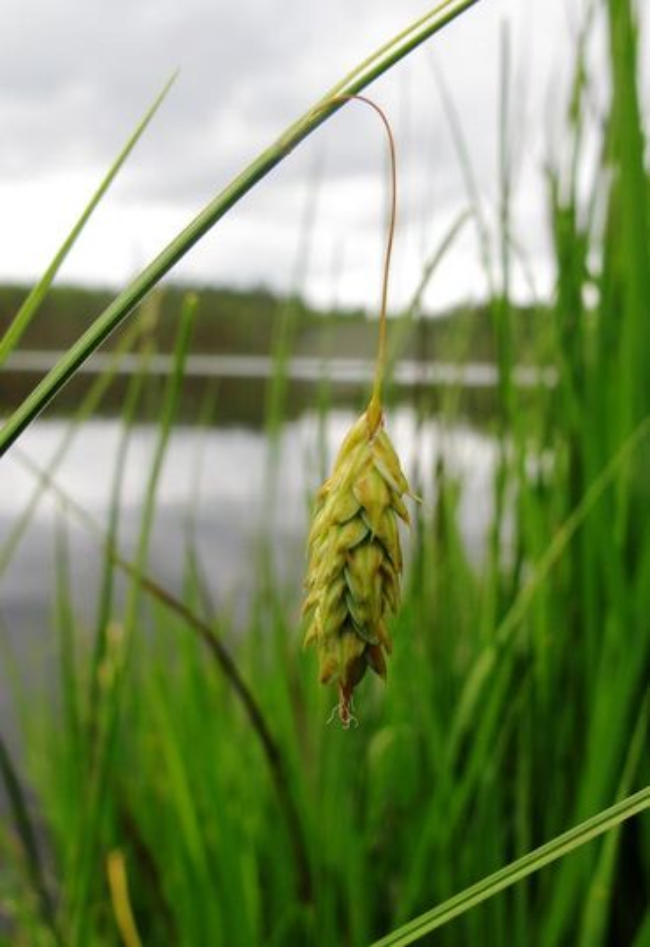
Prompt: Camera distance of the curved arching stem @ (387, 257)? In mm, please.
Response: 126 mm

